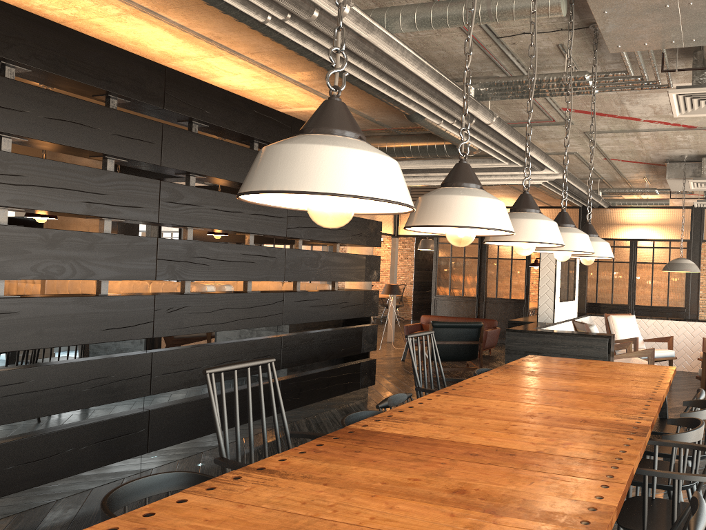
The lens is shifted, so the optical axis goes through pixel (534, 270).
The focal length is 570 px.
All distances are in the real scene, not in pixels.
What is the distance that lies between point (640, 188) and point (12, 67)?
7841mm

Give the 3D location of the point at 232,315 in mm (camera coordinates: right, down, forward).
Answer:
(-2365, 346, 4490)

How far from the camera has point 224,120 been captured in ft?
14.3

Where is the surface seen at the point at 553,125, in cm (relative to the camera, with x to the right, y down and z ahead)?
(20, -161, 638)

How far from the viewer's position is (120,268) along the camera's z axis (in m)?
3.63

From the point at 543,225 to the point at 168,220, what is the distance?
2985 millimetres

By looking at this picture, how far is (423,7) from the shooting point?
3266 mm

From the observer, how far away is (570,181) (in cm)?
766

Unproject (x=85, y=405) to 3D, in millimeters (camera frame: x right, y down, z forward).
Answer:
(-2703, 809, 3450)

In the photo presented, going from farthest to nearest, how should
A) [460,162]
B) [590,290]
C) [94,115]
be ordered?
[590,290], [94,115], [460,162]

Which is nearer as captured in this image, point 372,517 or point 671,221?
point 372,517

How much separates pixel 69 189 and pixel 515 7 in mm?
2768

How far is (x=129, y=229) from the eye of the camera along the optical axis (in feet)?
24.3

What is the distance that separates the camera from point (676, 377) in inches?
334

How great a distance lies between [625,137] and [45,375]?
5.65 m

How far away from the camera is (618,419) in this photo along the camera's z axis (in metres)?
2.58

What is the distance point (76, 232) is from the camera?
3.37m

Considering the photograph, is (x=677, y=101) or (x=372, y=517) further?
(x=677, y=101)

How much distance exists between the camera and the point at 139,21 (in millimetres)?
4013

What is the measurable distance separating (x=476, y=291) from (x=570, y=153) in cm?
519

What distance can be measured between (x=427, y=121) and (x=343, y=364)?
2.64 meters

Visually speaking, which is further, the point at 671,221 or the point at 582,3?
the point at 671,221

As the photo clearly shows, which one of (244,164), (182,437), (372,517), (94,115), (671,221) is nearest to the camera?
(372,517)
